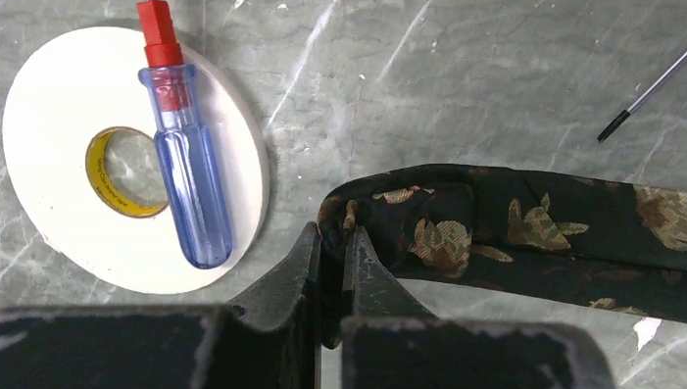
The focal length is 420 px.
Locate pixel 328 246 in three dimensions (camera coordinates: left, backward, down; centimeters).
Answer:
(0.4, -11.7, 1.4)

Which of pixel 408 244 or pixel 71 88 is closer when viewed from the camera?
pixel 408 244

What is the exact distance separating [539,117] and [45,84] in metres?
0.200

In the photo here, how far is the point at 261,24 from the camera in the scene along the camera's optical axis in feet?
0.538

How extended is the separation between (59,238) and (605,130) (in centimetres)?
24.3

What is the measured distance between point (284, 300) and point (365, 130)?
0.337 feet

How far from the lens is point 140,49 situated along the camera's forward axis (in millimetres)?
165

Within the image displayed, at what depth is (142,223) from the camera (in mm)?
194

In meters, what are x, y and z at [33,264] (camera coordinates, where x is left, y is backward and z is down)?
(0.162, -0.226, 0.036)

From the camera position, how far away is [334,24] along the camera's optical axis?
0.160m

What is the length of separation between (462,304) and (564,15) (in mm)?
125

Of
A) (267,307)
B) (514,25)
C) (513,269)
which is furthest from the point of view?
(513,269)

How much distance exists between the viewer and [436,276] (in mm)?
164

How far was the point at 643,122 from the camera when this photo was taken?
0.153m

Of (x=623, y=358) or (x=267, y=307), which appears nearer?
(x=267, y=307)

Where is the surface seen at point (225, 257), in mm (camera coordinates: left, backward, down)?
(49, -180, 26)

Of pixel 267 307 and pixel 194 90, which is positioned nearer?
pixel 267 307

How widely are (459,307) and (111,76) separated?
0.178m

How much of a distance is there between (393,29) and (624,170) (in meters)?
0.105

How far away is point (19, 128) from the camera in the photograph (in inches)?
7.34

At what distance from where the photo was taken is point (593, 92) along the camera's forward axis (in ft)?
0.499

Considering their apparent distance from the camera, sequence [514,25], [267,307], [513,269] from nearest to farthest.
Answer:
[267,307], [514,25], [513,269]

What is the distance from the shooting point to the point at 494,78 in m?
0.156
